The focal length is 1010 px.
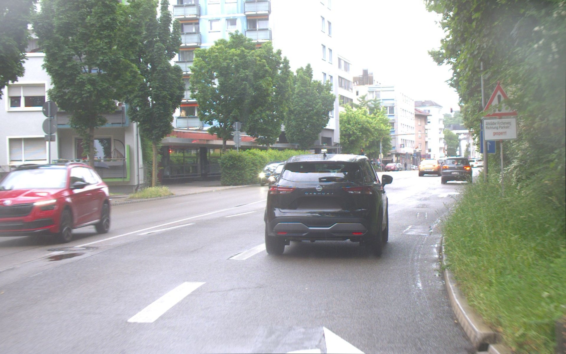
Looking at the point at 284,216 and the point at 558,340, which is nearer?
the point at 558,340

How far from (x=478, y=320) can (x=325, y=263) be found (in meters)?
5.99

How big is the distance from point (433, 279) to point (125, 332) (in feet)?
16.6

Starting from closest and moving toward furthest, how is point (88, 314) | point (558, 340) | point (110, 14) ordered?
point (558, 340) < point (88, 314) < point (110, 14)

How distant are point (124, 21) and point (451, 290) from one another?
99.6ft

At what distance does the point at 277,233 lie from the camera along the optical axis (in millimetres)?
14855

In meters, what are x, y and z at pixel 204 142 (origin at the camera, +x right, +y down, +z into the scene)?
(-5.26, -2.14, 69.60)

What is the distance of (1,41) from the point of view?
28.3 m

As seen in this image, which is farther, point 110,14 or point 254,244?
point 110,14

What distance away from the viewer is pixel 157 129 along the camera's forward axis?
49090 mm

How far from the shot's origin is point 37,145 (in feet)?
171

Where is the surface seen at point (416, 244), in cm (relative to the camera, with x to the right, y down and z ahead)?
(239, 125, 1779)

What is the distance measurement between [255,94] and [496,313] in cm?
5800

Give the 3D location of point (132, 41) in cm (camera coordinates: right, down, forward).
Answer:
(-610, -537, 4154)

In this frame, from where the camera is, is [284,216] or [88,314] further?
[284,216]

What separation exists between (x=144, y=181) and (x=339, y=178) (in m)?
38.8

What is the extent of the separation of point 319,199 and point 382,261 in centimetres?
129

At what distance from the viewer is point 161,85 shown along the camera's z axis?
48.2m

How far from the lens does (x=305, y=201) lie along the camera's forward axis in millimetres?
14516

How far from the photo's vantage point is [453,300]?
1089cm

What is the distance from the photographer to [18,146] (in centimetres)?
5199

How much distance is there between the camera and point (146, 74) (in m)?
41.7

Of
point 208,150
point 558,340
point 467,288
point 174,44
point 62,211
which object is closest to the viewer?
point 558,340
